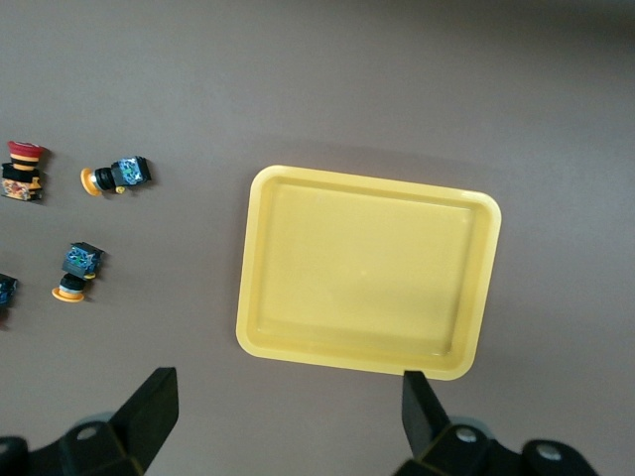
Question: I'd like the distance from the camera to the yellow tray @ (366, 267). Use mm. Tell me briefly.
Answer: Its depth is about 543 millimeters.

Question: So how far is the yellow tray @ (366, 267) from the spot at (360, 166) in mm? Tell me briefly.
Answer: About 141 millimeters, straight-line.

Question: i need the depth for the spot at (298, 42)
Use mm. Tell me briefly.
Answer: Depth: 504 millimeters.

